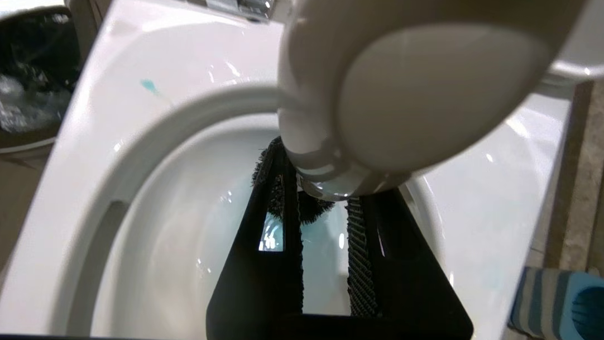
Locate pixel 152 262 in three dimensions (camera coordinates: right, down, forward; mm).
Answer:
(-156, 97, 372)

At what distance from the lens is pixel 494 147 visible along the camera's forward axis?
0.291 meters

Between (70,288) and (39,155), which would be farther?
(39,155)

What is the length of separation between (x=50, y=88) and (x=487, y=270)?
1.847 feet

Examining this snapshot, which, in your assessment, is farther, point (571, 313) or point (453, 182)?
point (571, 313)

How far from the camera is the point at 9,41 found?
0.464 metres

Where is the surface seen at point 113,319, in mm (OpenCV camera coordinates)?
(-175, 138, 327)

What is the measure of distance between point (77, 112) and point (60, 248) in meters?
0.111

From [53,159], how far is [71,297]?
0.113 meters

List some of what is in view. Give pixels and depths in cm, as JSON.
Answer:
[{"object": "turquoise drop", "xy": [148, 85], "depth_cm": 29.7}, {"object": "blue-grey brush holder", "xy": [586, 308], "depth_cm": 50.7}]

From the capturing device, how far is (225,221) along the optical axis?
1.379 ft

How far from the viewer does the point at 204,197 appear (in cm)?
39.7

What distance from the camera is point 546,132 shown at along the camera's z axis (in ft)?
0.963

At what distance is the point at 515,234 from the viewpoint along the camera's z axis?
0.926ft

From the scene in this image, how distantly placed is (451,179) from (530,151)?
0.220 ft

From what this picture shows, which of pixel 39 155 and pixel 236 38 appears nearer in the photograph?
pixel 236 38

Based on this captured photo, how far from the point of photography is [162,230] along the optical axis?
0.377 m

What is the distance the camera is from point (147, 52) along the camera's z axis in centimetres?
30.1
